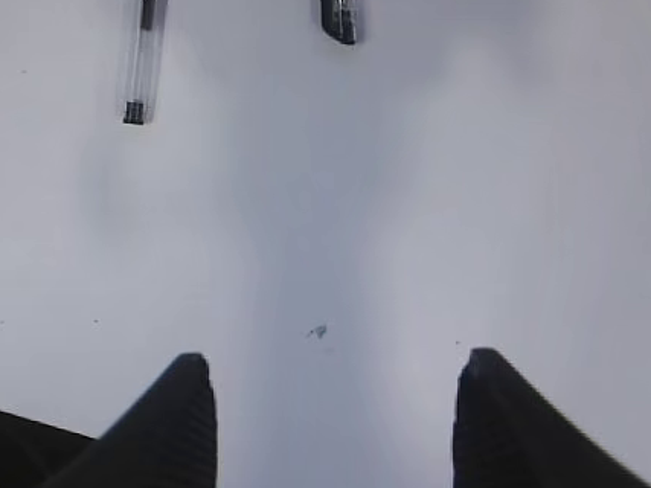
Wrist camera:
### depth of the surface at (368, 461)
Around 31.6 centimeters.

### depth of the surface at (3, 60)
Around 30.1 centimeters.

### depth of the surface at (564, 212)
Around 29.1 centimeters.

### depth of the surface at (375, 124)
Around 29.2 centimeters.

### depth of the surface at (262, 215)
Around 30.2 centimeters.

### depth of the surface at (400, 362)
Around 30.7 centimeters.

